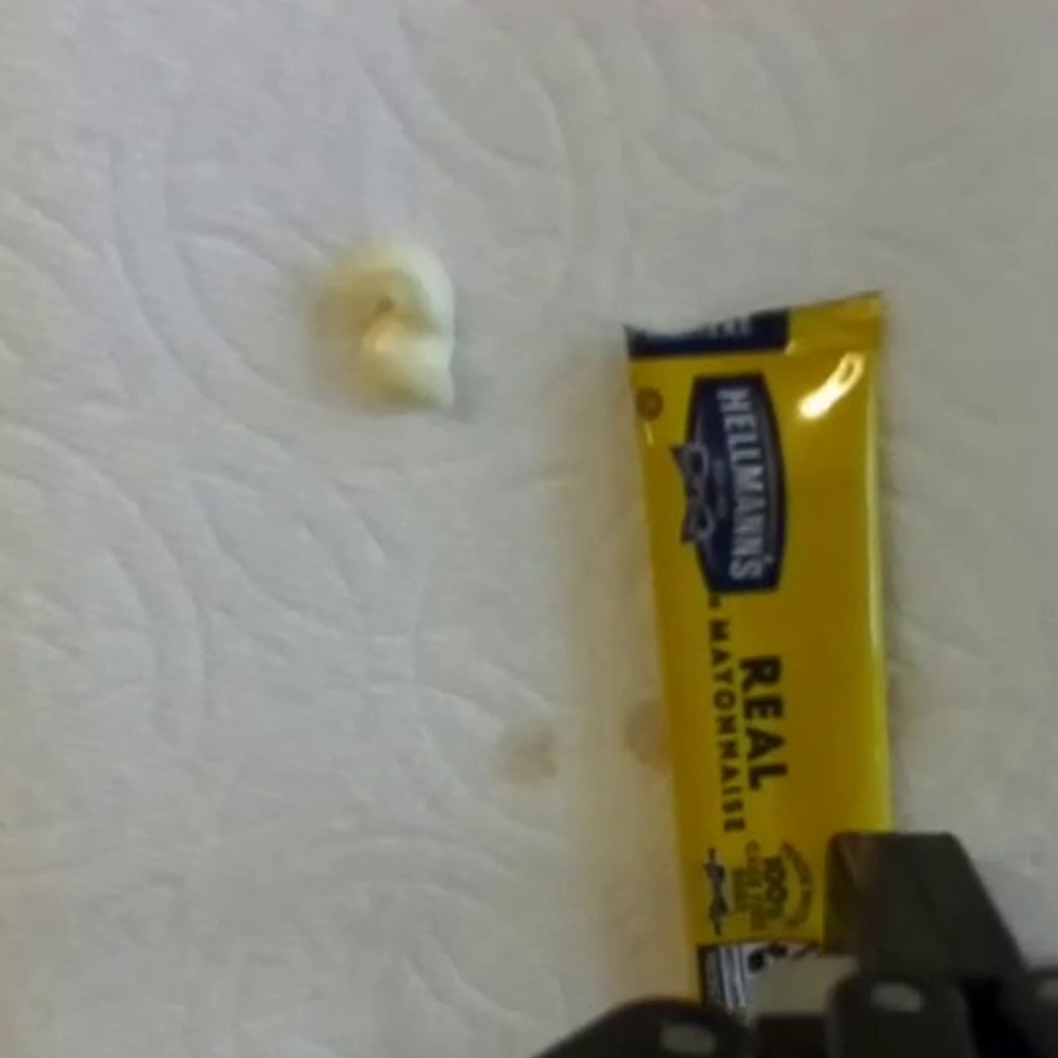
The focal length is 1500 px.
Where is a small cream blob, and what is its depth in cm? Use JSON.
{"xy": [404, 329], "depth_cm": 17.0}
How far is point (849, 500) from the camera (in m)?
0.172
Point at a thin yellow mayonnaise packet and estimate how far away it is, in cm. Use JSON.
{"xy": [761, 610], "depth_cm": 17.7}
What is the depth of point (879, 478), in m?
0.174
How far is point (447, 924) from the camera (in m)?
0.197
